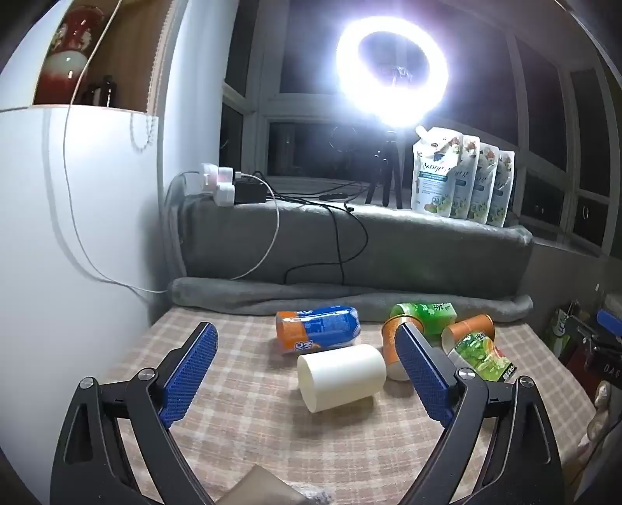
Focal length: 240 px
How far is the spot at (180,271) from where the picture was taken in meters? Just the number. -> 0.475
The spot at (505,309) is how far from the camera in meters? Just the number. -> 0.392
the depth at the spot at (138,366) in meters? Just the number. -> 0.271
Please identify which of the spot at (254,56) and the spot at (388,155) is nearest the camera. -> spot at (388,155)
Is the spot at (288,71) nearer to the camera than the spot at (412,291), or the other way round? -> spot at (412,291)
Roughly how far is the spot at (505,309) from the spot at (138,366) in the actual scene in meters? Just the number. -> 0.714
